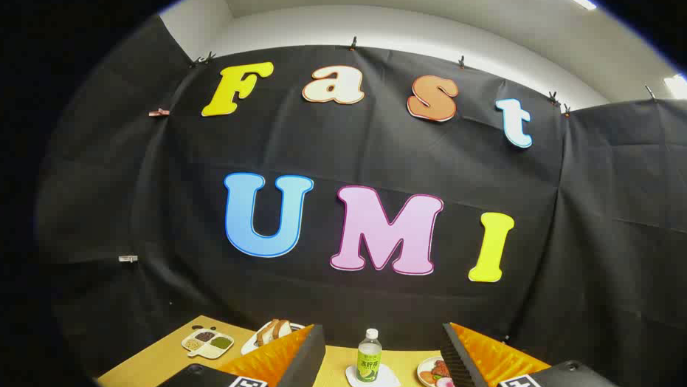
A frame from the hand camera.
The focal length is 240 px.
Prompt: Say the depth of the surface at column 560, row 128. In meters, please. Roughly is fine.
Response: Somewhere near 0.83 m.

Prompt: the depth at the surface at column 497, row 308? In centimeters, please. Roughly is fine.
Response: 74 cm.

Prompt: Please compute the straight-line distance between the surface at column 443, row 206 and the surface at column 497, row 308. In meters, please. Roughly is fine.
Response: Around 0.56 m, point to point.

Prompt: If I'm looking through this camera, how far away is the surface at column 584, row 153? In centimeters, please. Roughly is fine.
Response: Roughly 75 cm.

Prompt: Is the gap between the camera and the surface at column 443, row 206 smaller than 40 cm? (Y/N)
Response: N

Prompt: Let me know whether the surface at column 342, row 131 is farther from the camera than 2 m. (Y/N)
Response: N

